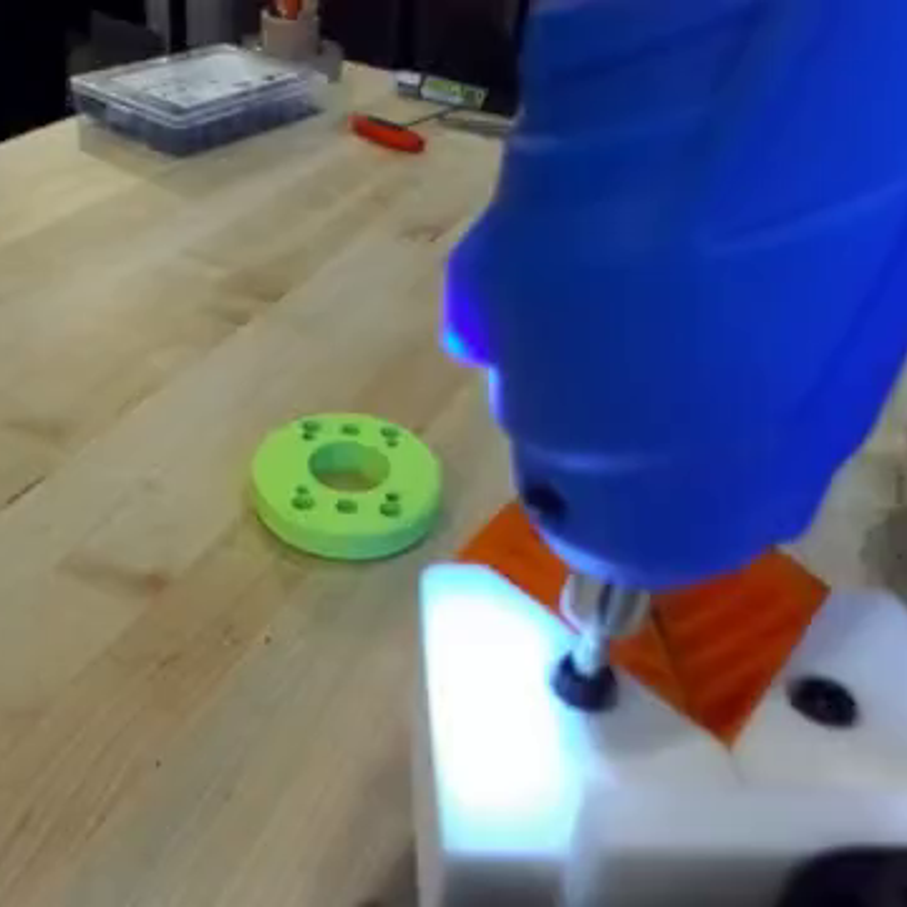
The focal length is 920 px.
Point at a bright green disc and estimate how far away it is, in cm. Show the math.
Position in the image: (346, 469)
Endpoints: (253, 486), (439, 486)
Size in the image = 439 - 253 = 186 px
True size ≈ 8.4 cm
Depth = focal length × true size / size in the image = 920 × 8.4 / 186 = 41.5 cm
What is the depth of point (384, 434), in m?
0.45
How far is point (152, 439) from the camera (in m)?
0.46
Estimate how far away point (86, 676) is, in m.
0.34
